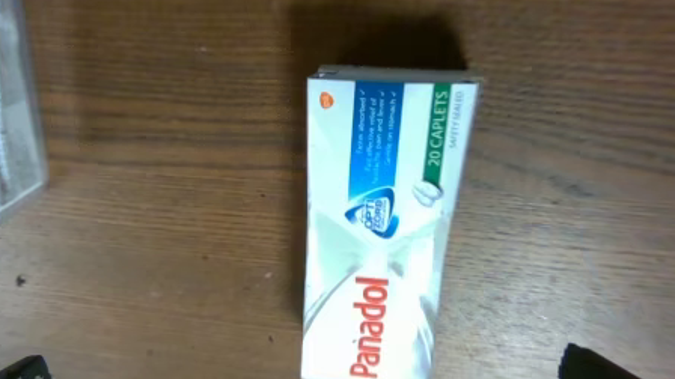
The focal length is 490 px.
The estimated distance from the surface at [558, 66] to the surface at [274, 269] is 13.0 cm.
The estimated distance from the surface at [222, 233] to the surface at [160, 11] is 9.0 cm.
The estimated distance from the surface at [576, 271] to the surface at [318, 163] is 11.4 cm.
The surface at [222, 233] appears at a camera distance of 20.3 cm.
